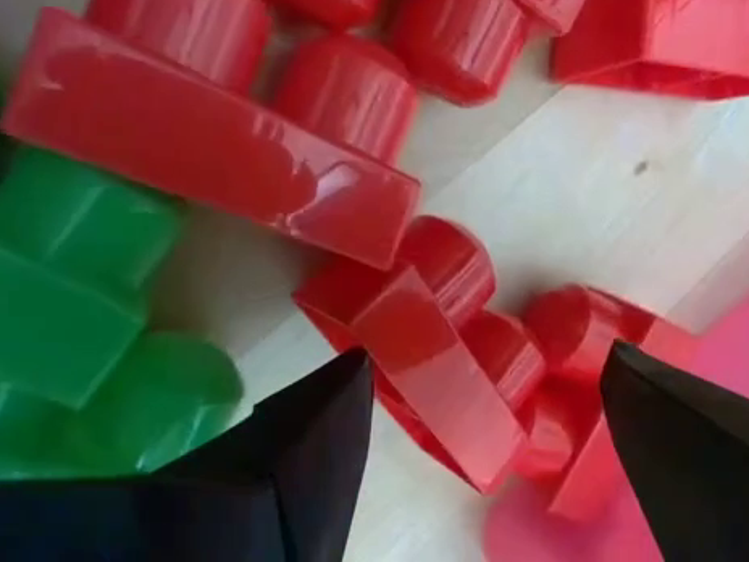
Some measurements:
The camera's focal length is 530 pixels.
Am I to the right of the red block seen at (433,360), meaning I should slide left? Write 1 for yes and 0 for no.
1
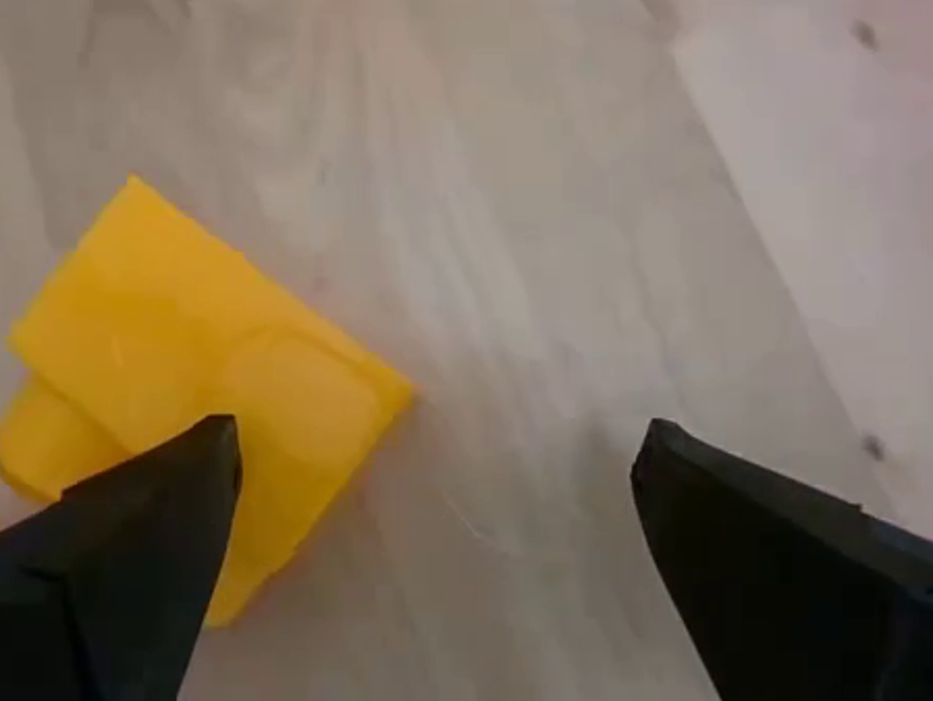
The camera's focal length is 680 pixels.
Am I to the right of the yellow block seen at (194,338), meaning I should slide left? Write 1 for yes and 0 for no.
1
